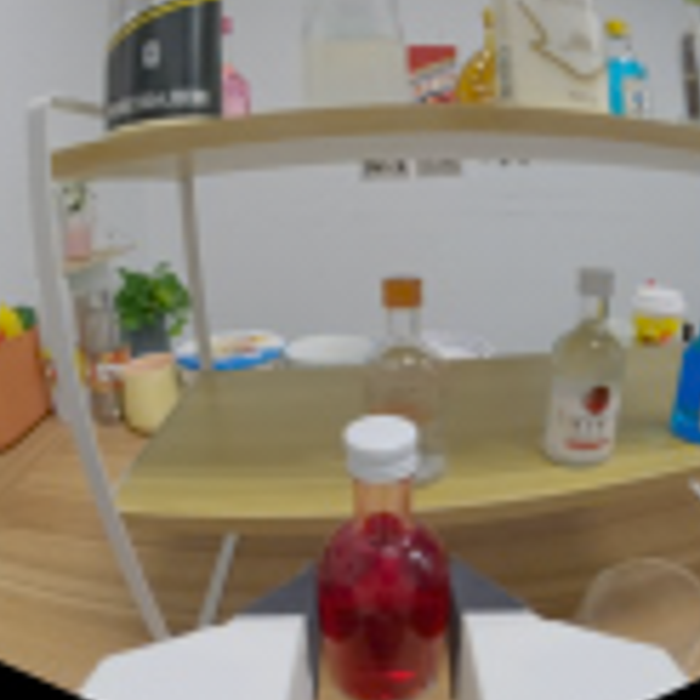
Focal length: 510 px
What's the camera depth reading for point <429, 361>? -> 0.220 m
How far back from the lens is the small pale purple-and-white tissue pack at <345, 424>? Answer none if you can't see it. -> none
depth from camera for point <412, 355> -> 0.218 m
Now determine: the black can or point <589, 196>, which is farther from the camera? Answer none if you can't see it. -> point <589, 196>
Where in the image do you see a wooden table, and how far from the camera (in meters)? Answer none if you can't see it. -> <48, 583>, 0.349 m
